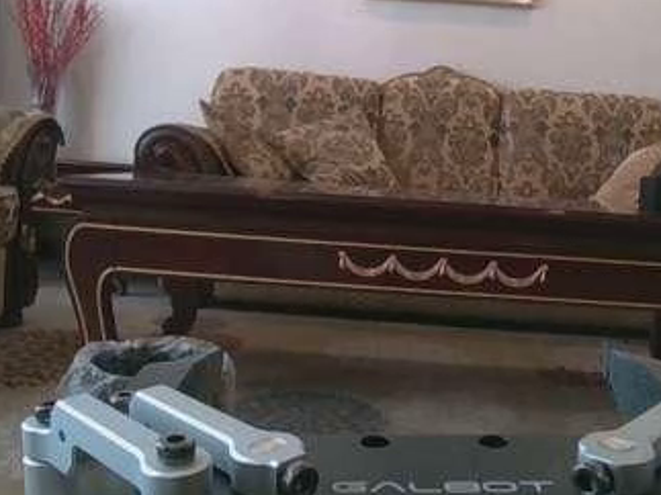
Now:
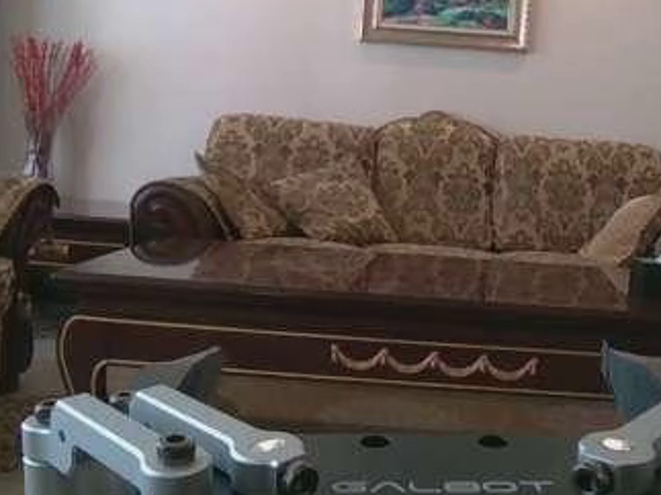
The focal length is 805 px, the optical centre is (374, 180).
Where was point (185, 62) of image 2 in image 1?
[189, 18]
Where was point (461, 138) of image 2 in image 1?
[466, 91]
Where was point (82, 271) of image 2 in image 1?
[87, 184]
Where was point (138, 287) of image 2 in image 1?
[143, 197]
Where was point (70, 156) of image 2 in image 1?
[74, 114]
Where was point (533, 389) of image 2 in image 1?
[543, 296]
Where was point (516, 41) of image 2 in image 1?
out of view
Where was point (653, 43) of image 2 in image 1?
out of view
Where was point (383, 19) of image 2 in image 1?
out of view
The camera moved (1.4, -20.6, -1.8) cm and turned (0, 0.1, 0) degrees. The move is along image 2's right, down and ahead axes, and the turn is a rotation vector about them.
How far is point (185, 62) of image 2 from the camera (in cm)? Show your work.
Match in image 1: (189, 18)
Lens distortion: small
With the camera's turn undone = (189, 18) rotated by (0, -0.1, 0) degrees = (188, 18)
Parallax in y = 18 - 62 = -44 px
Pixels from centre = 18 - 180 = -162 px
Depth = (focal length * move down - pixels from centre * move ahead) / parallax = (805 * (-20.6) - (-162) * (-1.8)) / (-44) = (-16583 - 291.6) / (-44) = -16874.6 / (-44) = 383.5 cm
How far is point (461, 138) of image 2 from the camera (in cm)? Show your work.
Match in image 1: (466, 91)
Lens distortion: small
With the camera's turn undone = (466, 91) rotated by (0, -0.1, 0) degrees = (465, 91)
Parallax in y = 91 - 138 = -47 px
Pixels from centre = 91 - 180 = -89 px
Depth = (focal length * move down - pixels from centre * move ahead) / parallax = (805 * (-20.6) - (-89) * (-1.8)) / (-47) = (-16583 - 160.2) / (-47) = -16743.2 / (-47) = 356.2 cm
